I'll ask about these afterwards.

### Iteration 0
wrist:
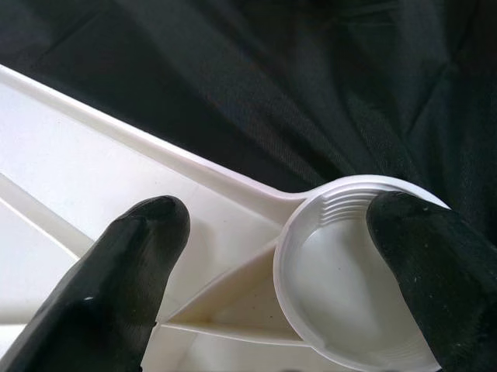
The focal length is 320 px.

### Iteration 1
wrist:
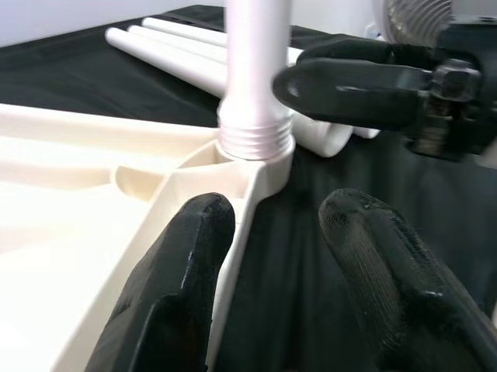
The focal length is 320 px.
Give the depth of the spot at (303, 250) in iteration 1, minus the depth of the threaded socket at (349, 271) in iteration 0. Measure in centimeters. 8.9
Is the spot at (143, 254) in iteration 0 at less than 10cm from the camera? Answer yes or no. Yes
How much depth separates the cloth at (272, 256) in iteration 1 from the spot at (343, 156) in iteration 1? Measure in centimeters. 8.9
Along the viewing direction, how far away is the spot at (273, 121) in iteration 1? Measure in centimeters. 20.2
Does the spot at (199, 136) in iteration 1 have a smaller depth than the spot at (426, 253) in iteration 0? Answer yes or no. No
